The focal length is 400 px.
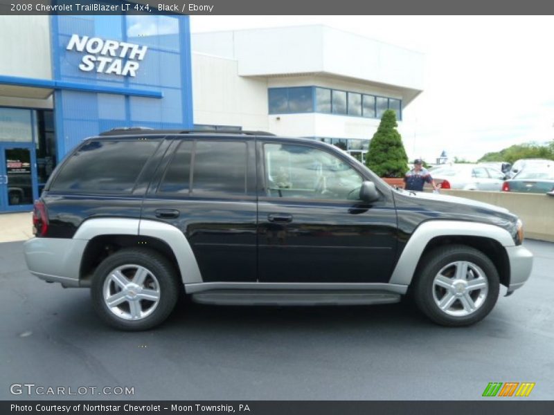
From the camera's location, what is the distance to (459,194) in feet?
36.1

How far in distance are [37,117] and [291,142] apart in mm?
12962

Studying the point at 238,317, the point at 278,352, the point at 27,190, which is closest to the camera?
the point at 278,352

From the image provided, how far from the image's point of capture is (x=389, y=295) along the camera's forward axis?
12.5ft

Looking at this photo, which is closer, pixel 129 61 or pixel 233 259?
pixel 233 259

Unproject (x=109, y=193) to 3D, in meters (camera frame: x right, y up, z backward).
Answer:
(-1.63, 0.14, -3.88)

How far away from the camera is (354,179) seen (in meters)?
3.95

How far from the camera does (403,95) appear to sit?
29.0 m

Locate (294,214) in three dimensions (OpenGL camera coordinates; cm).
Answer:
(17, -6, -375)

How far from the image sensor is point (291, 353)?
137 inches

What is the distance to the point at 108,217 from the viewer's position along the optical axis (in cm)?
379

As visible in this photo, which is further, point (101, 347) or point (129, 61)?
point (129, 61)

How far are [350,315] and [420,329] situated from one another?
74 centimetres

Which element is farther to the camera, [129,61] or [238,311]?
[129,61]

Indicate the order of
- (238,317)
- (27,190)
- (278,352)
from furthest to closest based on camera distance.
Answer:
(27,190) > (238,317) > (278,352)

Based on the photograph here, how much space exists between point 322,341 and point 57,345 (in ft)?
7.90

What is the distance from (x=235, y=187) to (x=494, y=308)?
3.22m

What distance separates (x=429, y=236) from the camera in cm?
378

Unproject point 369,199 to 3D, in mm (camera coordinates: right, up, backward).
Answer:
(863, 74, -3721)

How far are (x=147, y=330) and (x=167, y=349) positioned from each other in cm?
47

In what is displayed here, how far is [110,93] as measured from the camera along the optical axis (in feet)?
43.2

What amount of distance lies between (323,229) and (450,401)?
1686 mm

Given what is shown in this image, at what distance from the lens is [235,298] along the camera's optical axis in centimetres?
373
